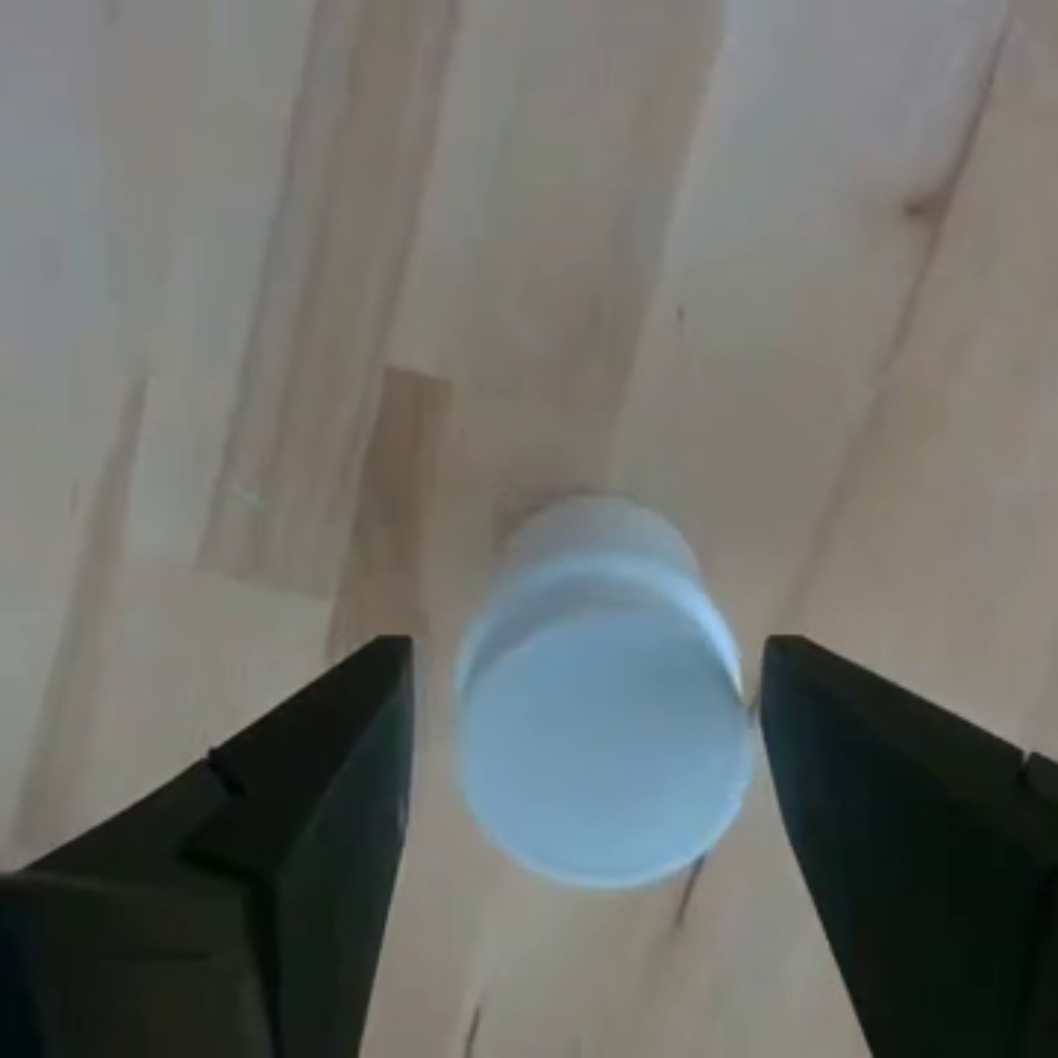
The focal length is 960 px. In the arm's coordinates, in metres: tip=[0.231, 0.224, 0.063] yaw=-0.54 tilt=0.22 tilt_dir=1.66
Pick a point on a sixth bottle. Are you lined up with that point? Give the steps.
Sixth bottle: pixel (598, 730)
Spot straight below the gripper: (608, 679)
Offset right in the picture ≈ -0.001 m
Offset up in the picture ≈ -0.006 m
Picture right, in the arm's axes = (cos(yaw), sin(yaw)) = (cos(-0.54), sin(-0.54)) = (0.858, -0.514)
Picture up, in the arm's axes = (-sin(yaw), cos(yaw)) = (0.514, 0.858)
Move = offset right * picture right + offset up * picture up = -0.001 * (0.858, -0.514) + (-0.006) * (0.514, 0.858) = (-0.004, -0.005) m
New position = tip + move = (0.231, 0.224) + (-0.004, -0.005) = (0.227, 0.219) m
Length of the move = sqrt((-0.004)^2 + (-0.005)^2) = 0.006 m
Lined up (within 0.02 m)? 0.006 < 0.02, so yes
